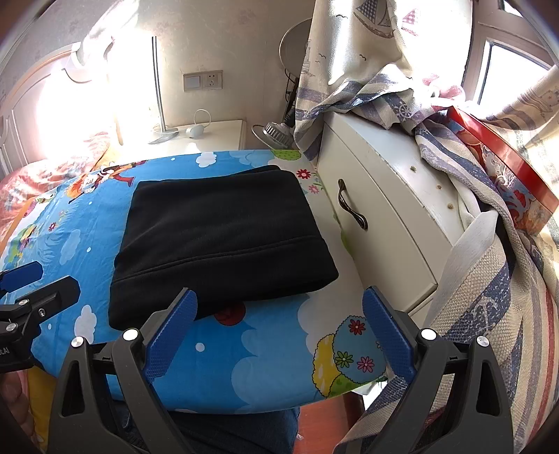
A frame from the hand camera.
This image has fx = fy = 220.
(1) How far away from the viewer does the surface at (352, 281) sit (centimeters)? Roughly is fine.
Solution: Depth: 32 centimeters.
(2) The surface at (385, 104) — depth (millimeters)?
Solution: The camera is 312 millimeters from the surface at (385, 104).
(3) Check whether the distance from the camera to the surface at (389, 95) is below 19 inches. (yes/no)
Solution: Yes
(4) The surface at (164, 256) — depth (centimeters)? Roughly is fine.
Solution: Its depth is about 24 centimeters.
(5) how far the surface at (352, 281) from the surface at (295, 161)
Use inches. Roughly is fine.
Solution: About 14 inches apart.
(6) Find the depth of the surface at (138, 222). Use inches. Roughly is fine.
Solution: I'd estimate 12 inches.
